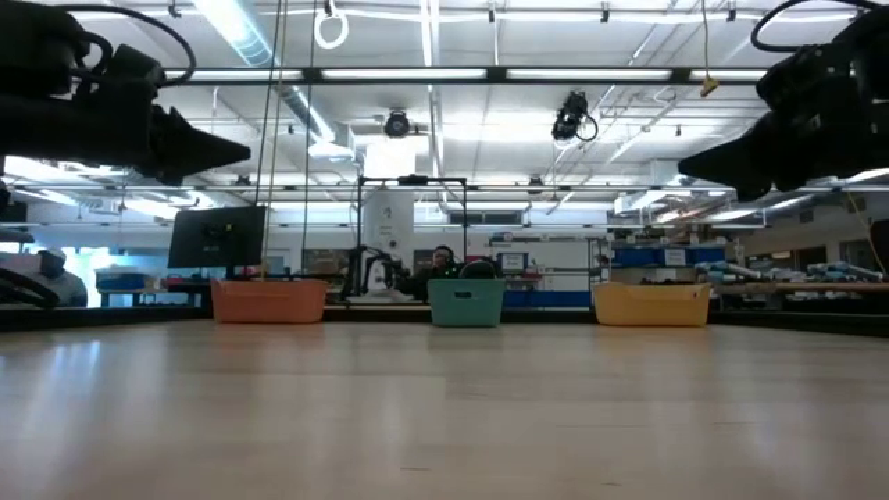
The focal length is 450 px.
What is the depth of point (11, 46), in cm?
38.8
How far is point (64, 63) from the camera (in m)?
0.414
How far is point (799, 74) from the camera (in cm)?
39.0
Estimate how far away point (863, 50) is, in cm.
39.4
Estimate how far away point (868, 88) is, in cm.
40.9
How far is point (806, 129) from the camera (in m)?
0.359
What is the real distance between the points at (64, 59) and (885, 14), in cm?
71.8
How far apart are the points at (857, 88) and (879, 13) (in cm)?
13.1
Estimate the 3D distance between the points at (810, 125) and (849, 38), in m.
0.136
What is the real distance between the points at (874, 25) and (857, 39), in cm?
1.5
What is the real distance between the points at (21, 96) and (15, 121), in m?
0.025
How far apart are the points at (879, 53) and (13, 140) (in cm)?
74.2
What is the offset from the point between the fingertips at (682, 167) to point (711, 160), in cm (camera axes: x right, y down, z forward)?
1.8, -0.3, -1.6
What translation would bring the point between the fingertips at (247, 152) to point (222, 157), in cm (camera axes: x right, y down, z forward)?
-1.7, 1.0, -1.9
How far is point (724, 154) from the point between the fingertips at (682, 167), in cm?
3.5
